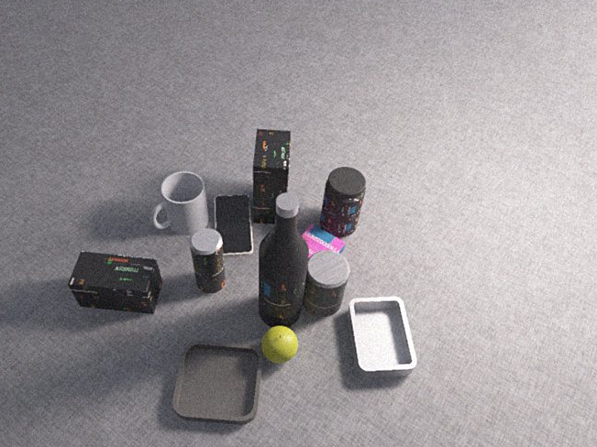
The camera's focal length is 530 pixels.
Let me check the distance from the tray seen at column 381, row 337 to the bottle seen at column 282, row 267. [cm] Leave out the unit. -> 26.1
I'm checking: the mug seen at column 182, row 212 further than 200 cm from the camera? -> nope
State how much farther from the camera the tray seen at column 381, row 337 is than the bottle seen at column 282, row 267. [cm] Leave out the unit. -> 15.0
